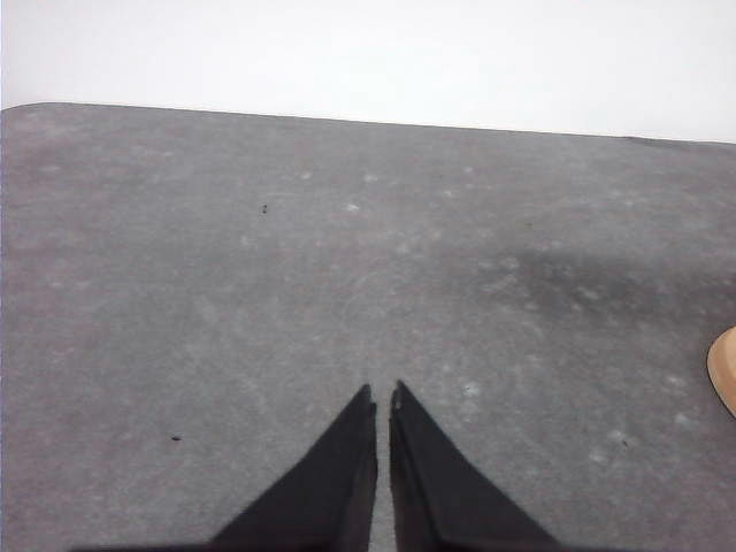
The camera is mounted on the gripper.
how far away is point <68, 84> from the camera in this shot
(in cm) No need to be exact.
approximately 67 centimetres

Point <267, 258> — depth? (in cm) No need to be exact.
approximately 40 centimetres

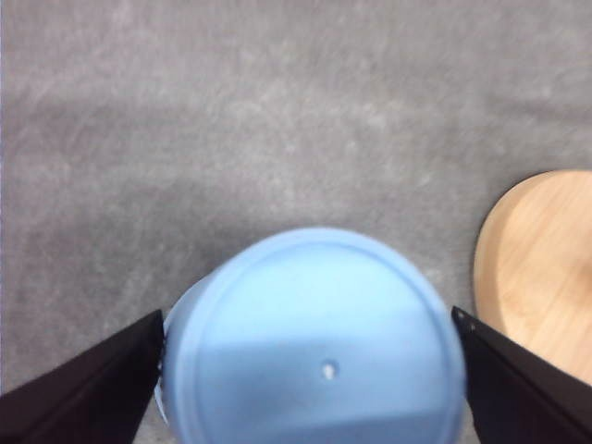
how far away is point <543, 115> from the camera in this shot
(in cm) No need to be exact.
approximately 26 centimetres

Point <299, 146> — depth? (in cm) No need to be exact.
approximately 22 centimetres

